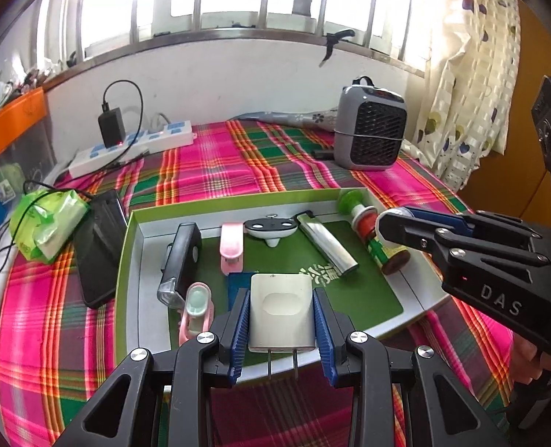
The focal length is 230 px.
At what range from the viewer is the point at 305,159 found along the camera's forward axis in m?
0.330

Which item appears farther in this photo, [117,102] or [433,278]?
[117,102]

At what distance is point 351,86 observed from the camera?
0.831ft

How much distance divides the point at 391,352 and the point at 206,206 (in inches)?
6.68

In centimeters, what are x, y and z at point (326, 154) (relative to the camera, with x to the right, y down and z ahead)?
(8.0, -11.0, 34.3)

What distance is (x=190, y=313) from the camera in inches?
4.84

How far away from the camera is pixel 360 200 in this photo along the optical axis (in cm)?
22.9

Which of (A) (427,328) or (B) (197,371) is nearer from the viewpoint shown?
(B) (197,371)

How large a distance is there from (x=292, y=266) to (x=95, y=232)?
0.211m

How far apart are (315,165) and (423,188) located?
0.190m

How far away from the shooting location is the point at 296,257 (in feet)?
0.633

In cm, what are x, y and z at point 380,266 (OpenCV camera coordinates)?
(9.2, 3.7, 18.1)

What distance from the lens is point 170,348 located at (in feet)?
0.399

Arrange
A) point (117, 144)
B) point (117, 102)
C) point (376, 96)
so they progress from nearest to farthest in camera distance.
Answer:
1. point (376, 96)
2. point (117, 144)
3. point (117, 102)

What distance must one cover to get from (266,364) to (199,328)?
0.048 m

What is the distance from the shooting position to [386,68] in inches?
17.96

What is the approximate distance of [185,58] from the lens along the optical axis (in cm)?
34.4

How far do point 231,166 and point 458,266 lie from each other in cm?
29.1

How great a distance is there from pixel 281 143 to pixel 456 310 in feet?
1.165

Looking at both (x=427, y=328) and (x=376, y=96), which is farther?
(x=376, y=96)

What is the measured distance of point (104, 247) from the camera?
0.580 ft

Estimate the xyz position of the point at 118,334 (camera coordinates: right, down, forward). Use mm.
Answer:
(-92, 63, 96)

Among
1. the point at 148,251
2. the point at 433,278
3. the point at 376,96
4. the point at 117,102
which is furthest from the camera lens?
the point at 117,102
